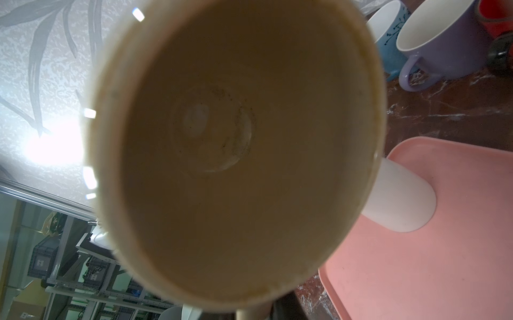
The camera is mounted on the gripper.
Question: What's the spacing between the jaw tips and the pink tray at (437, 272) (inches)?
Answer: About 9.6 in from the pink tray at (437, 272).

